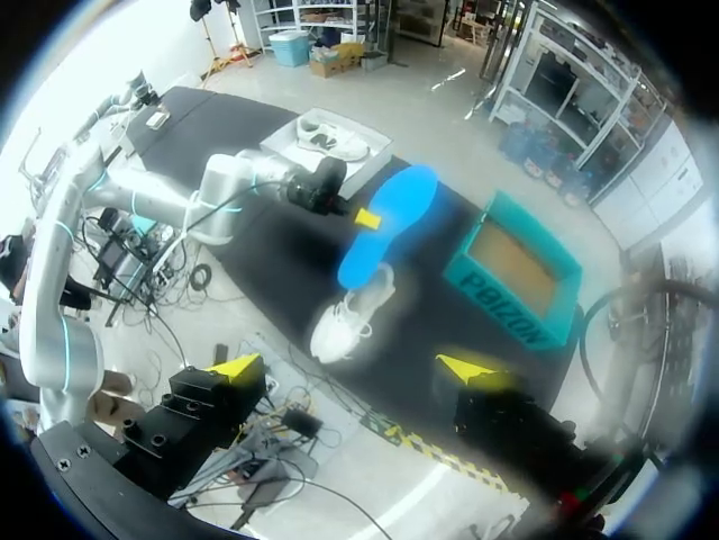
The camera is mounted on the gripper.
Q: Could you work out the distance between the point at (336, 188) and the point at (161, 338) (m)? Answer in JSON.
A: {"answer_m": 1.79}
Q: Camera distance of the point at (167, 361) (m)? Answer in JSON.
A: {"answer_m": 1.26}
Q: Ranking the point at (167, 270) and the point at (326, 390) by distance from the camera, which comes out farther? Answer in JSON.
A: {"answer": "point at (167, 270)"}
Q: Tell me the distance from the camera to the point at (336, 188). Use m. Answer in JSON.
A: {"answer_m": 0.42}
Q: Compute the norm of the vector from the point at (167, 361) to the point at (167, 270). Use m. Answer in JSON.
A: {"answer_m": 0.70}
